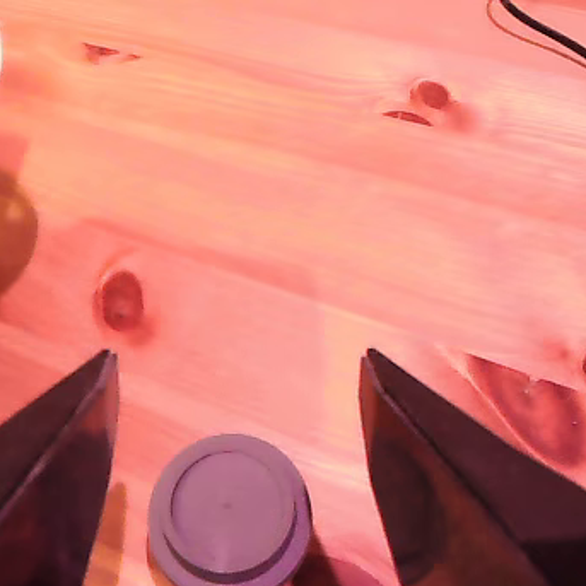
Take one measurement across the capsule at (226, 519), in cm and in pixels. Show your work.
Actual size ≈ 3.8 cm
Opposite edges: (151, 494), (308, 547)
Apparent size = √((308 − 151)² + (547 − 494)²) = 166 px
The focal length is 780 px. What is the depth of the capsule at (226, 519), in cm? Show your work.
Distance = focal length × actual size ÷ apparent size = 780 × 3.8 ÷ 166 = 17.9 cm
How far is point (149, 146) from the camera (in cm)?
31.5
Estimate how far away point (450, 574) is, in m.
0.094
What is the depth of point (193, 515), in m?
0.175
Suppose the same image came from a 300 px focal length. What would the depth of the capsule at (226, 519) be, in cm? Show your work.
Distance = focal length × actual size ÷ apparent size = 300 × 3.8 ÷ 166 = 6.9 cm
